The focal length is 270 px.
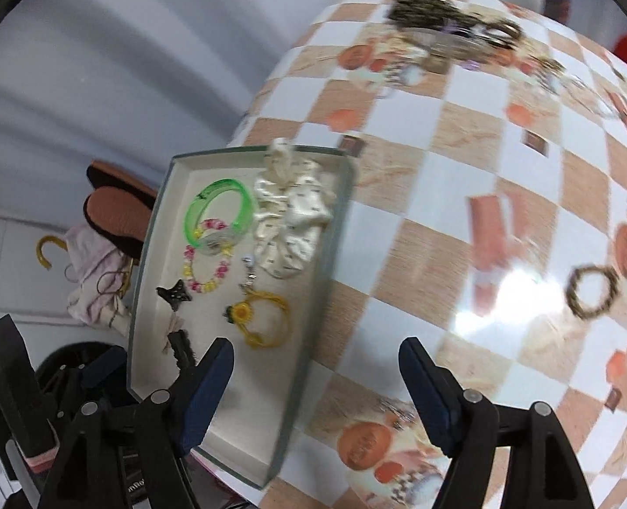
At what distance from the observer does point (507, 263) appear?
0.16 meters

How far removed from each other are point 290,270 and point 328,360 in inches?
3.06

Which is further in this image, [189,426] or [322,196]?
[322,196]

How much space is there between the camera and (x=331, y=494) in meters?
0.17

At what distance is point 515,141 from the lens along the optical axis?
0.568 ft

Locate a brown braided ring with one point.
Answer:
(592, 291)

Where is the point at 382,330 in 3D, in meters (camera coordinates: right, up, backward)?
(0.052, -0.057, -0.191)

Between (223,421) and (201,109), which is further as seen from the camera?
(201,109)

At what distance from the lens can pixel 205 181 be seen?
0.28 metres

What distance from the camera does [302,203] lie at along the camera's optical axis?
7.26 inches

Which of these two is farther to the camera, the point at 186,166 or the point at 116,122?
the point at 116,122

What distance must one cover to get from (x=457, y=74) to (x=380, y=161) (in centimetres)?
14.3

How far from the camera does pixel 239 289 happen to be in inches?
9.30

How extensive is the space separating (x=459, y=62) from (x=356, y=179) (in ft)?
0.63

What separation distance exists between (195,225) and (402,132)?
0.22 meters

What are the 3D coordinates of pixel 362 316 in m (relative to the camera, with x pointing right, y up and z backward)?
(0.037, -0.047, -0.199)

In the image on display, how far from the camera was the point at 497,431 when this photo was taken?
5.1cm

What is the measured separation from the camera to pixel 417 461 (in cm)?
15.6
